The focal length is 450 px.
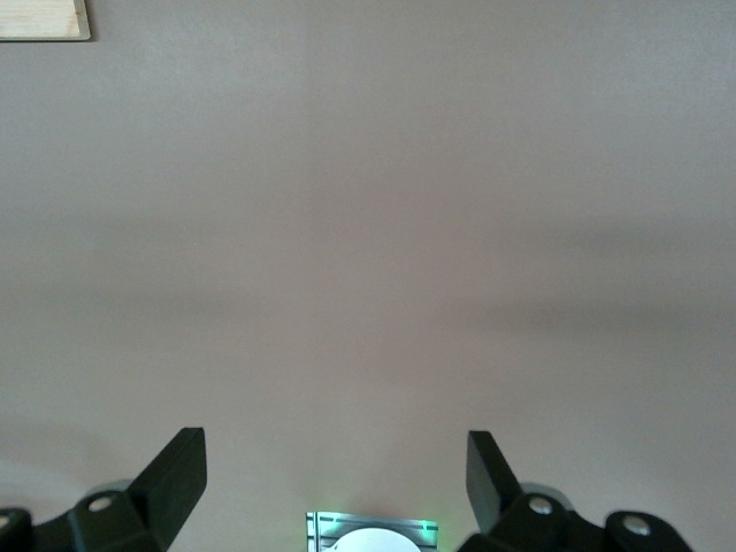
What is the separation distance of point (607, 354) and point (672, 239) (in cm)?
15.3

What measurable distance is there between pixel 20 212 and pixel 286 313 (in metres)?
0.35

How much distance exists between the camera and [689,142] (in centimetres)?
45.5

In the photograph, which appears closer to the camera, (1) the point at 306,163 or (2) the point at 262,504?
(1) the point at 306,163

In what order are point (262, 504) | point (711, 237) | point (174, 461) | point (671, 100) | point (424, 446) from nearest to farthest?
point (174, 461), point (671, 100), point (711, 237), point (424, 446), point (262, 504)

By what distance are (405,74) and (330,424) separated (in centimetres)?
44.8

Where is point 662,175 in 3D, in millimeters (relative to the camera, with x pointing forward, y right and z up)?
(467, 310, 109)

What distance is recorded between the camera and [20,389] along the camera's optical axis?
24.87 inches

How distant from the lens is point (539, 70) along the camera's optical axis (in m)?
0.44

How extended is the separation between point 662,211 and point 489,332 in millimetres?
232

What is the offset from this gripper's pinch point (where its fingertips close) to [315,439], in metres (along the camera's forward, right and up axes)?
(0.456, -0.066, -0.167)

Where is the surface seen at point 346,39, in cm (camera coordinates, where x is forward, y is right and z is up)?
(44.8, -2.4, 24.1)

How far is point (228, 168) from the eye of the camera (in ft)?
1.65

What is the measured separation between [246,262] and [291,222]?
0.08m

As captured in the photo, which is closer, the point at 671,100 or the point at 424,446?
the point at 671,100

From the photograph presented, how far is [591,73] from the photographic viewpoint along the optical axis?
0.44m

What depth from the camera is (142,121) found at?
19.37 inches

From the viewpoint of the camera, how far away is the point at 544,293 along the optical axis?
0.52 m

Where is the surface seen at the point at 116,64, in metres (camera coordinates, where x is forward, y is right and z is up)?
(0.474, -0.273, 0.229)

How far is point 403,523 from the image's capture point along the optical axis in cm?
66.0

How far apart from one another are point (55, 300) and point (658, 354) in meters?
0.77

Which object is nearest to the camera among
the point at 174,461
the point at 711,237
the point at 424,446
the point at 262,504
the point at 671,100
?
the point at 174,461

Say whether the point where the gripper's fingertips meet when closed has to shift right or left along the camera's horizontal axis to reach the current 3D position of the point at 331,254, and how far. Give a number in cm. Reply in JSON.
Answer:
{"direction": "left", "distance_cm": 3.5}

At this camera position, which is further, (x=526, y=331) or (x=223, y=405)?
(x=223, y=405)

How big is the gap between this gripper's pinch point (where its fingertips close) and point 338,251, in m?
0.37

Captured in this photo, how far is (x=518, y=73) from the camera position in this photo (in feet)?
1.46

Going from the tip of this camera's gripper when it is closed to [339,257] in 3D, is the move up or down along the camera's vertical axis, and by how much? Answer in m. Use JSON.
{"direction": "up", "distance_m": 0.084}
